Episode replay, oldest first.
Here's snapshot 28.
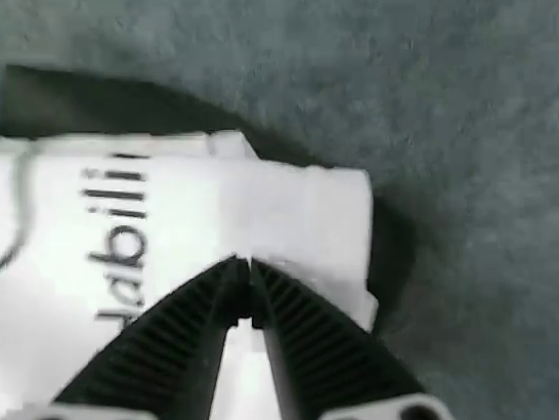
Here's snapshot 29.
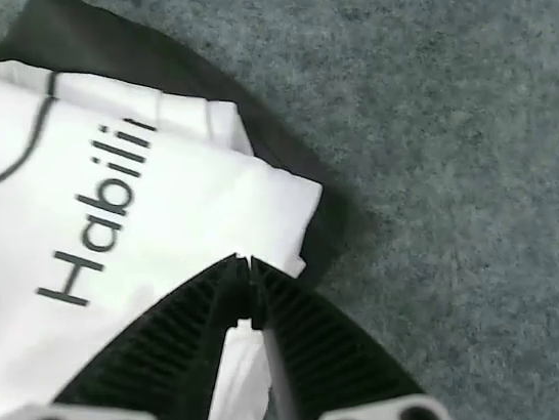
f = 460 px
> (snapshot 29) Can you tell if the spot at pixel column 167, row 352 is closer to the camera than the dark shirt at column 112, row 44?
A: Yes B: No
A
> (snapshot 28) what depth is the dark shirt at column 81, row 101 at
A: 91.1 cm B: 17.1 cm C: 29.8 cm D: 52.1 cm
B
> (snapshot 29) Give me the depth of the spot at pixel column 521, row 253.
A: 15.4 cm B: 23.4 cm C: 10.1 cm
B
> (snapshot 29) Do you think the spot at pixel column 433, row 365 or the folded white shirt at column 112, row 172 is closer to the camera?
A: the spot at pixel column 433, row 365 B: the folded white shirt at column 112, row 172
B
